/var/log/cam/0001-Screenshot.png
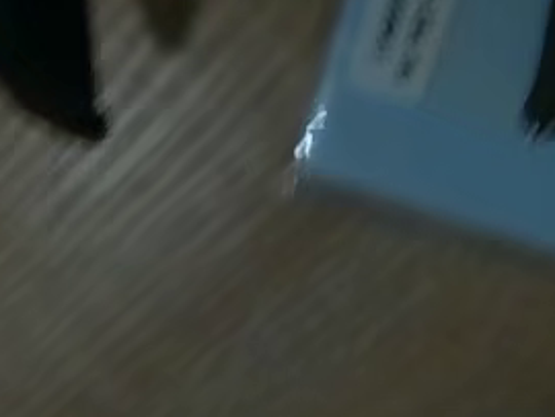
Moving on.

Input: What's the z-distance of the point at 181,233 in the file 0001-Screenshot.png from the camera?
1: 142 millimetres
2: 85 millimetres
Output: 1
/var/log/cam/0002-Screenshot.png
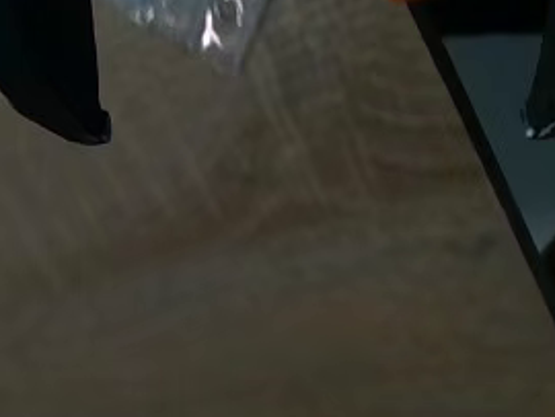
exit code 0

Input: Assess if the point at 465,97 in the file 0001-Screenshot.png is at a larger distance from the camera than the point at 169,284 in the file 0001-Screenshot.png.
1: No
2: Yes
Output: 1
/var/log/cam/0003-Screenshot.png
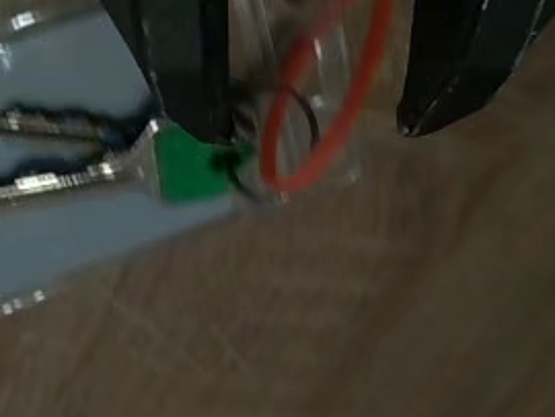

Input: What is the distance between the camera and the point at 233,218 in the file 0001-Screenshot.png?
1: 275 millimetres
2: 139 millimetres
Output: 2
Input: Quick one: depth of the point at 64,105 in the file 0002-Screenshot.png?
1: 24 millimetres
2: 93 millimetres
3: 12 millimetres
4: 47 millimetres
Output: 2
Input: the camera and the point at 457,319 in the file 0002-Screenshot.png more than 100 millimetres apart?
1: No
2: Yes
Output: 2
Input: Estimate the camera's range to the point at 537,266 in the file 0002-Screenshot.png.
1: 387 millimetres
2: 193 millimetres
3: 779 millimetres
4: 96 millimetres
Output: 2
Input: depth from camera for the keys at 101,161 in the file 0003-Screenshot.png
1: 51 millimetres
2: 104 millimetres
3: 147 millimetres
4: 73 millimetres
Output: 3
